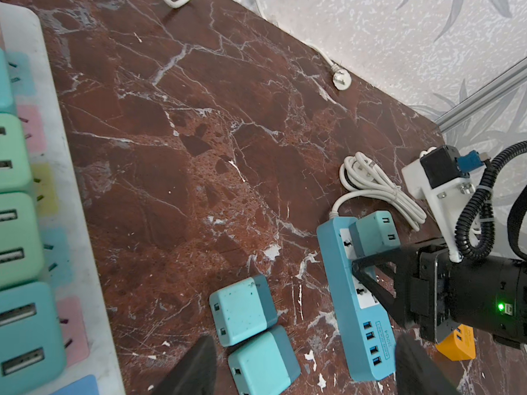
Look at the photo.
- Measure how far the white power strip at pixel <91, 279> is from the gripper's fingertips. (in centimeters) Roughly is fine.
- approx. 16 cm
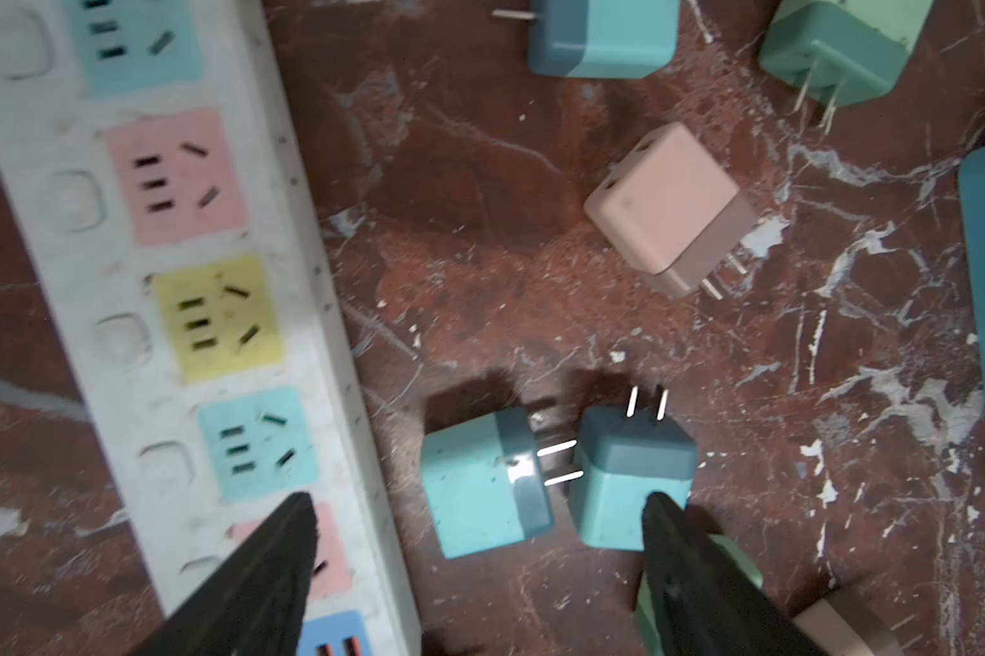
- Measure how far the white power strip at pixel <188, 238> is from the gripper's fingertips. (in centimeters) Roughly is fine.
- approx. 12 cm
